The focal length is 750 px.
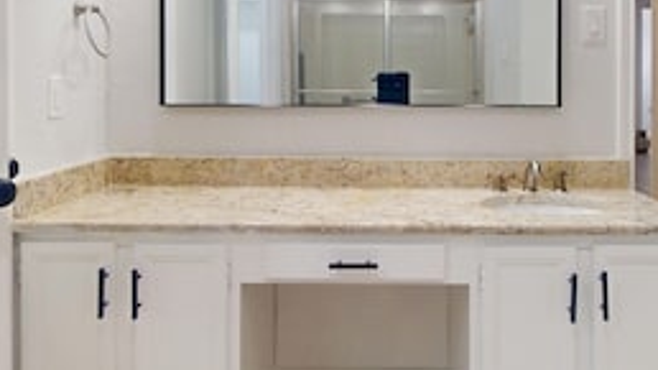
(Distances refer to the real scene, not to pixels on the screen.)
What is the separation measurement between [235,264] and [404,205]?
0.54m

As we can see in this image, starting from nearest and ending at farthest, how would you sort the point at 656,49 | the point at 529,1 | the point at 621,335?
the point at 621,335 < the point at 529,1 < the point at 656,49

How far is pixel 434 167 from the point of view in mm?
2592

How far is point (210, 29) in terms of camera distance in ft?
8.69

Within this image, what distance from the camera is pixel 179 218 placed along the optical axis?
7.02ft

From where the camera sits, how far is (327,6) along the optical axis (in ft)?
8.61

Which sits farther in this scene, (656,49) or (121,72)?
(656,49)

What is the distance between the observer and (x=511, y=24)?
8.38 feet

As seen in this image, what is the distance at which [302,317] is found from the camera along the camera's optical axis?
2.79 m

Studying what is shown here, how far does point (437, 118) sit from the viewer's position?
263cm

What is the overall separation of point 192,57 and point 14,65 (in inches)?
27.6

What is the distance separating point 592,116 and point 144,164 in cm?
158

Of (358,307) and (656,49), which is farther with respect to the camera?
(656,49)

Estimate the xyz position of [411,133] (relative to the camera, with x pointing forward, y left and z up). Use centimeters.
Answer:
(265, -30, 19)

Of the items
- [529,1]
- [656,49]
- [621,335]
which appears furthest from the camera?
[656,49]

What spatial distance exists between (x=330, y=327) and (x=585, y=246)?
110cm

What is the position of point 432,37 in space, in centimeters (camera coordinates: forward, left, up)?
(261, -37, 53)

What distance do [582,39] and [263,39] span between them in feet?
3.69

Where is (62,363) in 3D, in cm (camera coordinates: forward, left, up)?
(216, 71, -47)

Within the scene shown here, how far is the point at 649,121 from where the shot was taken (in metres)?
5.86

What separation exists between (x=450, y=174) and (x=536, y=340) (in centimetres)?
72

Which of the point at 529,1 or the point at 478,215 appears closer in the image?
the point at 478,215

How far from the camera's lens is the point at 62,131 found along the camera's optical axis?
2.38 metres
